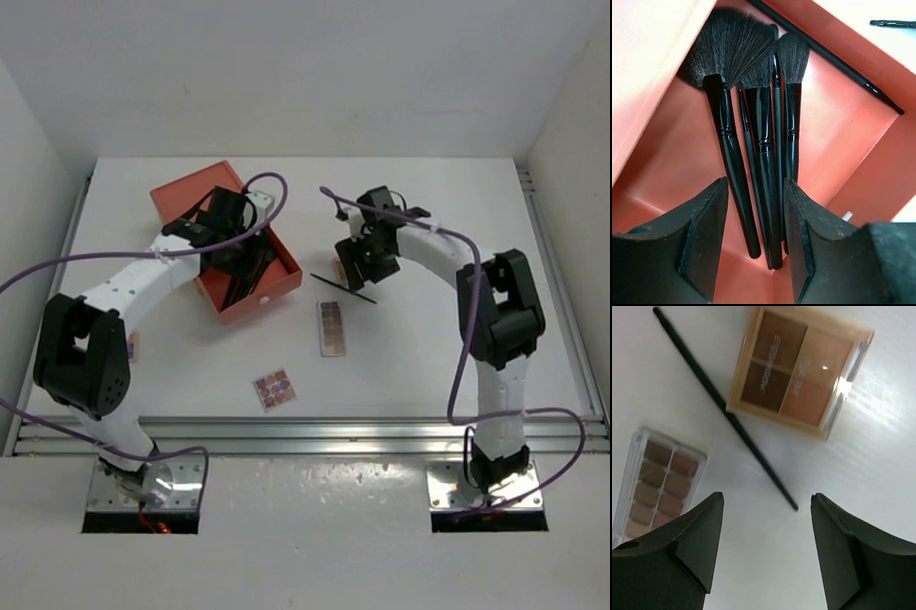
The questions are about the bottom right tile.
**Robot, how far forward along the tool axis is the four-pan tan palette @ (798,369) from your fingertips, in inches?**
About 2.2in.

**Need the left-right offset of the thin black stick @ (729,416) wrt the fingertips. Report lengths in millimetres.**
25mm left.

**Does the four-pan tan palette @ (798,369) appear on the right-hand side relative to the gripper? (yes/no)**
Yes.

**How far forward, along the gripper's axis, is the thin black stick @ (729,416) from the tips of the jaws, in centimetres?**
About 5.1cm.

